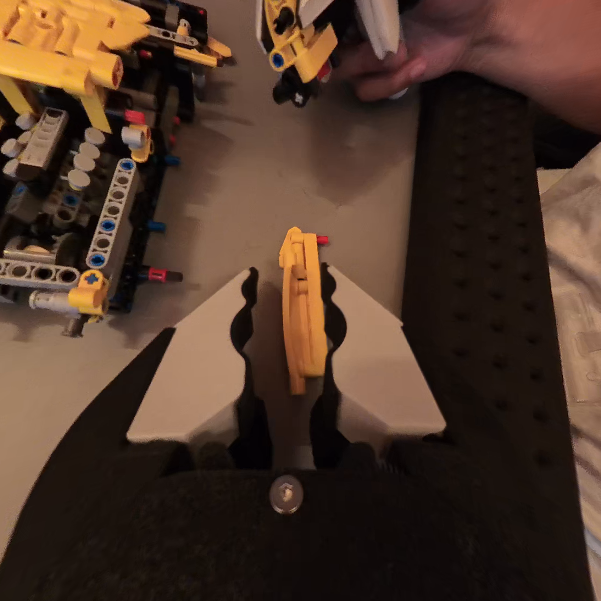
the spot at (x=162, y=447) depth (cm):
6.0
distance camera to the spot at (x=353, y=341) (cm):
8.8
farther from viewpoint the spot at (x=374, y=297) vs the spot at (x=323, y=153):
spot at (x=323, y=153)
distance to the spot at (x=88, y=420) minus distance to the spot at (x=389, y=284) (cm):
-12.4
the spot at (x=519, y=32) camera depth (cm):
22.3
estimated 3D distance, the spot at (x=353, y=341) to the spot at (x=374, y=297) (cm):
10.0
